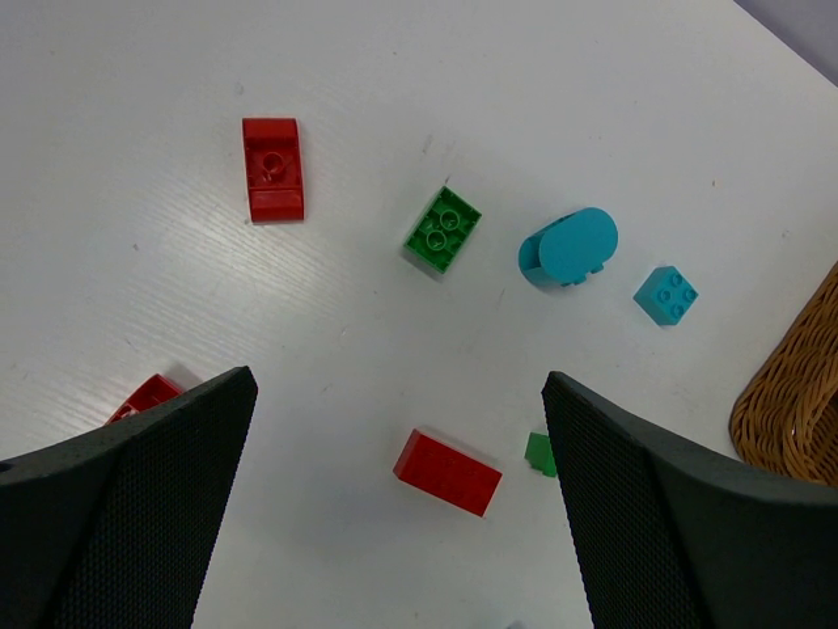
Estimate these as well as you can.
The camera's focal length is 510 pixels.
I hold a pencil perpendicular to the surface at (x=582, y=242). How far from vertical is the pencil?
1°
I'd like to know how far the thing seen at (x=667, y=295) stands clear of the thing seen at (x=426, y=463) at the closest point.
162 mm
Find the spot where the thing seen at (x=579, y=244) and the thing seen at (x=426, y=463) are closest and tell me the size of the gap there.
121 mm
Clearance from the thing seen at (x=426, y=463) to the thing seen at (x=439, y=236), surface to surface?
100 mm
